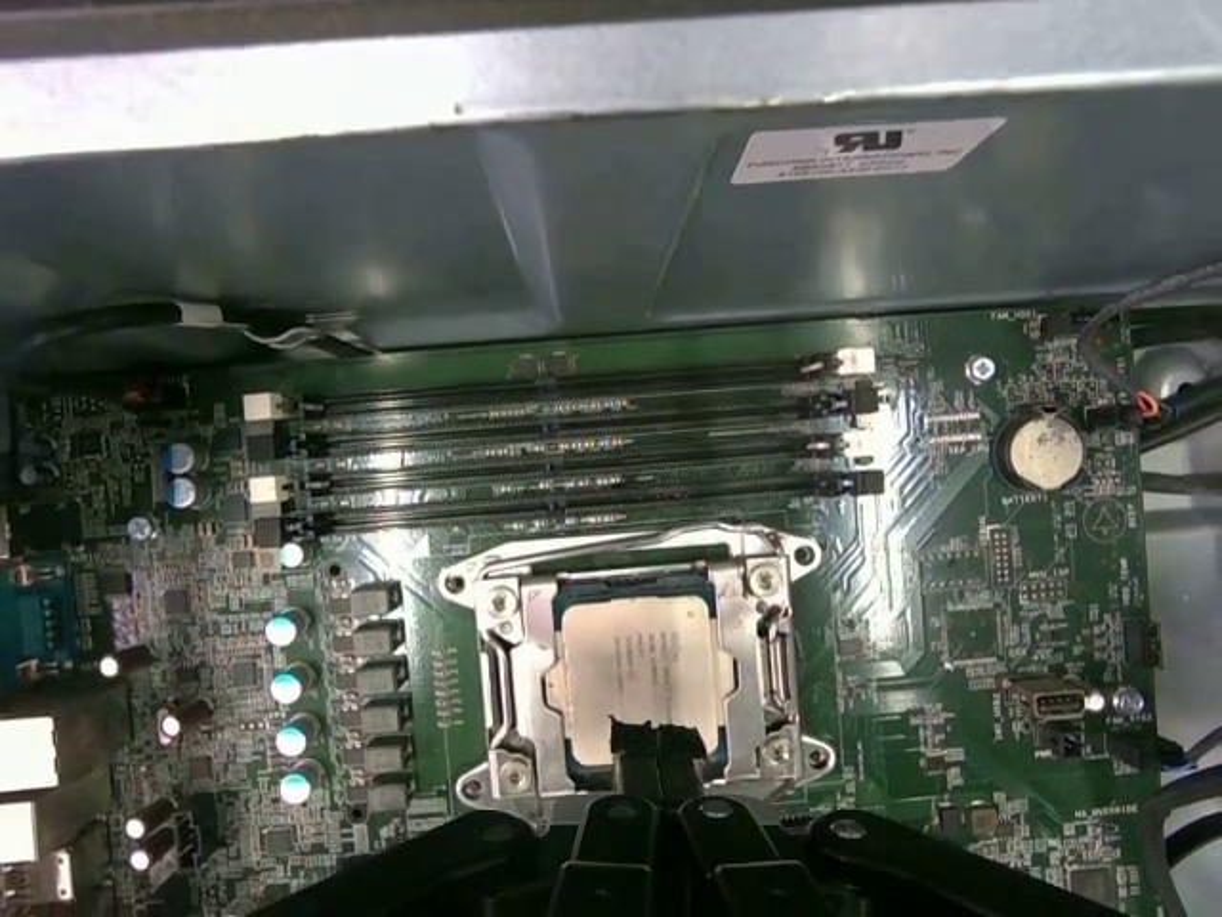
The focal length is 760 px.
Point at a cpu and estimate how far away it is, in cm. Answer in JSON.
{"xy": [634, 660], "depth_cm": 19.9}
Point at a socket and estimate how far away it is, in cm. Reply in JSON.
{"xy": [501, 660], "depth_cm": 20.1}
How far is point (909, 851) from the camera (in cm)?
10.2
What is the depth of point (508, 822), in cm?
11.0
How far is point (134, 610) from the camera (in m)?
0.20
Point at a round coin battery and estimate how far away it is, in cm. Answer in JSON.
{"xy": [1041, 453], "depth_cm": 20.2}
